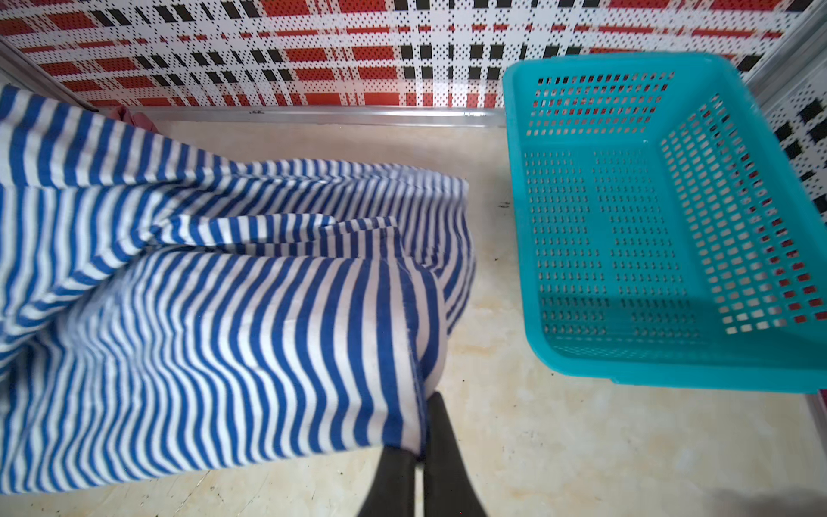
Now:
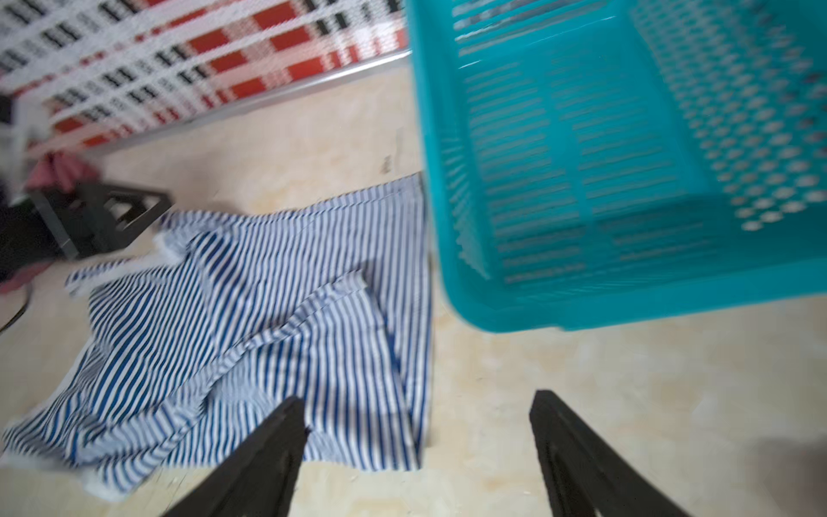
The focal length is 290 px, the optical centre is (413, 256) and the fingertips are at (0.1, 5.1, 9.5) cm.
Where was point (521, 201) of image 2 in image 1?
[562, 269]
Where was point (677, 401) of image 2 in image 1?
[664, 451]
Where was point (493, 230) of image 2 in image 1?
[540, 286]
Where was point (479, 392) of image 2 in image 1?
[513, 416]
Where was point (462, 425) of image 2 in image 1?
[496, 441]
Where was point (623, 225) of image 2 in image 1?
[638, 307]
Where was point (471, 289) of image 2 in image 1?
[544, 333]
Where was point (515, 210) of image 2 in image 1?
[557, 275]
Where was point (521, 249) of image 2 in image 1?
[559, 306]
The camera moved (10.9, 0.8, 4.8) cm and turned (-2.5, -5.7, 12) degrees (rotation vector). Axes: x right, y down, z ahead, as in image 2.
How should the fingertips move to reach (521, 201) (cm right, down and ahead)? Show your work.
Match in image 1: (562, 269)
Lens distortion: small
Corrected for the turn = (562, 269) rotated by (2.5, 5.7, -12) degrees = (599, 221)
Parallax in x = 599 − 521 = 78 px
Pixels from centre = 599 − 413 = 186 px
Depth = (focal length × move right − pixels from centre × move ahead) / parallax = (290 × 10.9 − 186 × 4.8) / 78 = (3161 − 892.8) / 78 = 2268.2 / 78 = 29.1 cm
Right of the camera ≈ 10.8 cm
Down from the camera ≈ -5.1 cm
From the fingertips = (right, down, depth) − fingertips = (10.8, -5.1, 29.1) − (0.1, 5.1, 9.5) = (10.7, -10.2, 19.6) cm
Between the fingers? no
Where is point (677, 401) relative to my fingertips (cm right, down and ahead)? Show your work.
Match in image 1: (664, 451)
Lens distortion: small
Corrected for the turn = (664, 451) rotated by (2.5, 5.7, -12) degrees = (750, 389)
Parallax in x = 750 − 677 = 73 px
Pixels from centre = 750 − 413 = 337 px
Depth = (focal length × move right − pixels from centre × move ahead) / parallax = (290 × 10.9 − 337 × 4.8) / 73 = (3161 − 1617.6) / 73 = 1543.4 / 73 = 21.1 cm
Right of the camera ≈ 19.2 cm
Down from the camera ≈ 9.9 cm
From the fingertips = (right, down, depth) − fingertips = (19.2, 9.9, 21.1) − (0.1, 5.1, 9.5) = (19.1, 4.8, 11.6) cm
Between the fingers? no
